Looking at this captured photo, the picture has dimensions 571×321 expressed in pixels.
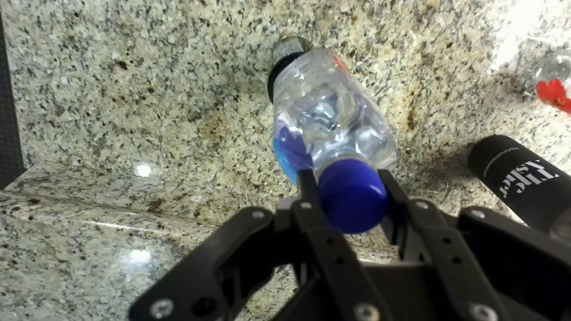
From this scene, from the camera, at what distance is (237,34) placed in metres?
0.387

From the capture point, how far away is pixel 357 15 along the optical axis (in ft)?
1.261

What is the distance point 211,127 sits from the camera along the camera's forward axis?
0.442 m

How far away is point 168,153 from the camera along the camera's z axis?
45.7 centimetres

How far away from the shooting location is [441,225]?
0.373 feet

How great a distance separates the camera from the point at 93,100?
41.6 centimetres

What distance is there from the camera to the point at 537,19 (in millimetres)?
396

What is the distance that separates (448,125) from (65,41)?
0.498 meters

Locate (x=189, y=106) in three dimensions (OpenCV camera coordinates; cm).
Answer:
(-12.8, -7.2, 42.7)

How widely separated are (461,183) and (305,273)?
48.2 centimetres

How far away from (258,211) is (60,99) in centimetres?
41.4

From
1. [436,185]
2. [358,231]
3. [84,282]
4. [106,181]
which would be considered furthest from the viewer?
[436,185]

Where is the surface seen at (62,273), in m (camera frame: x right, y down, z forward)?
(-0.274, 0.136, 0.399)

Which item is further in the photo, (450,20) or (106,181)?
(106,181)

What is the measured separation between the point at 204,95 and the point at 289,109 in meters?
0.254

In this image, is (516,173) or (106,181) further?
(106,181)

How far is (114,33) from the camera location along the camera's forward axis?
0.380 metres
